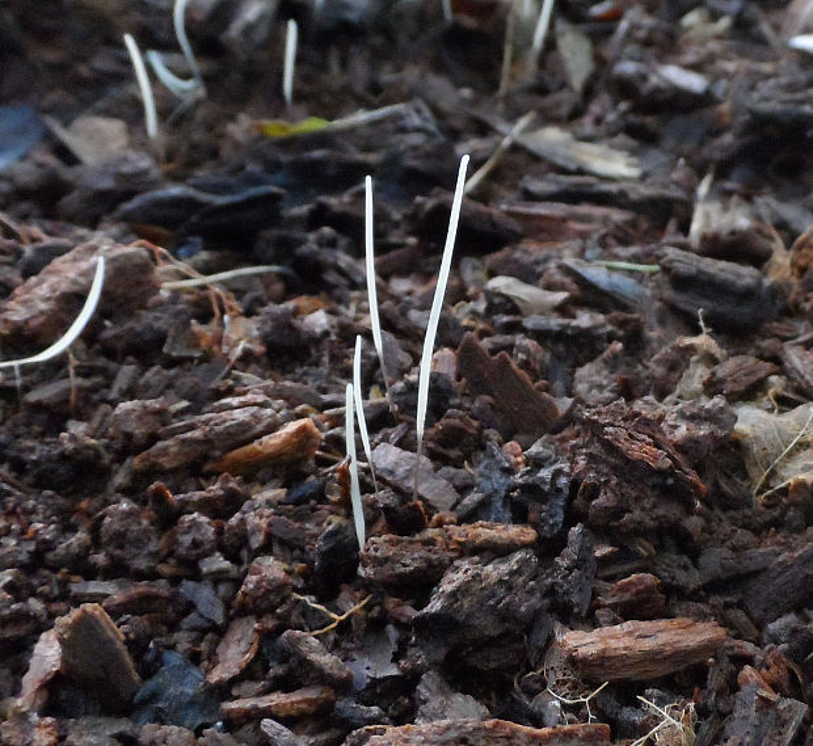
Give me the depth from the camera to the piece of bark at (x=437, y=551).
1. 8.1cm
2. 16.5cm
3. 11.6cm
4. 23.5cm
2

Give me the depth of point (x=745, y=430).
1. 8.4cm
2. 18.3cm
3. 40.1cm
2

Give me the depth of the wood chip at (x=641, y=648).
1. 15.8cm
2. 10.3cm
1

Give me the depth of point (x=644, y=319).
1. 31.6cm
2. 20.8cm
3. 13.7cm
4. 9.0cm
2

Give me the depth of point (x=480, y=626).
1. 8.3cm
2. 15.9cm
2

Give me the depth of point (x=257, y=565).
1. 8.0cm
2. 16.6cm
2

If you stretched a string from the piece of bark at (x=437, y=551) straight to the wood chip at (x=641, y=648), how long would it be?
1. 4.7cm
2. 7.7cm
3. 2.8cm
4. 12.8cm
3

